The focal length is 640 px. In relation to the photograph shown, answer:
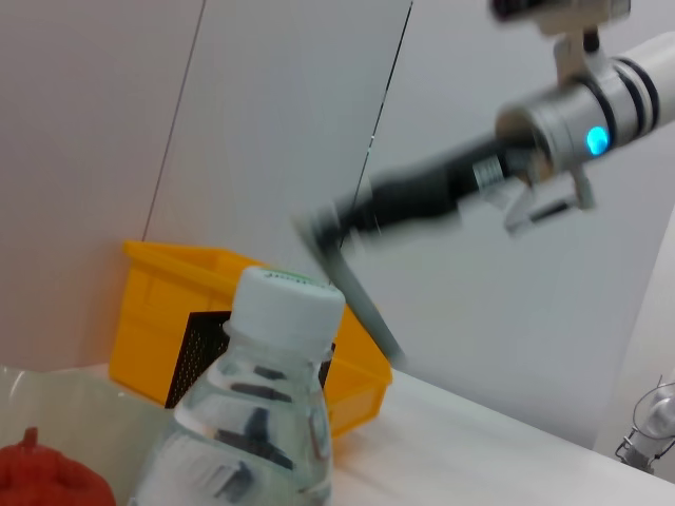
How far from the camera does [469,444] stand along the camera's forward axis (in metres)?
0.672

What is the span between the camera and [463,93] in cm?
88.5

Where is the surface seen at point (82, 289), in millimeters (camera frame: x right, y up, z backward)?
(-206, -28, -537)

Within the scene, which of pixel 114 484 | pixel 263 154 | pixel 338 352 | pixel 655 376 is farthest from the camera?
pixel 655 376

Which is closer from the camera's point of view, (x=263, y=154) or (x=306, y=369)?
(x=306, y=369)

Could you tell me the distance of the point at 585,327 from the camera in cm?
82.8

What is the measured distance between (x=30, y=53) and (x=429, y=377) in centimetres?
65.9

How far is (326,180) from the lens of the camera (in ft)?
2.800

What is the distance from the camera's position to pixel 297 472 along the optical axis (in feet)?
0.582

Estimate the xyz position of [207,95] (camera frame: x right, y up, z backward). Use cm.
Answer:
(-11.5, 15.0, -59.9)

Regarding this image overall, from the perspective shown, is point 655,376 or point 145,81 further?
point 655,376

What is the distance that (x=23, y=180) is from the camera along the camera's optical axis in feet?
1.504

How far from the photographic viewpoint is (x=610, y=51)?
816 millimetres

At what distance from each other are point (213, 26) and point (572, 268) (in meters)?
0.536

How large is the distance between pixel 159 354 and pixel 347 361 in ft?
0.563

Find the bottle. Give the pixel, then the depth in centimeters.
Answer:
(258, 423), 17.5 centimeters

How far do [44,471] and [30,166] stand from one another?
0.866ft

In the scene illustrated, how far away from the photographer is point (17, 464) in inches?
10.40

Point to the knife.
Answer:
[364, 300]
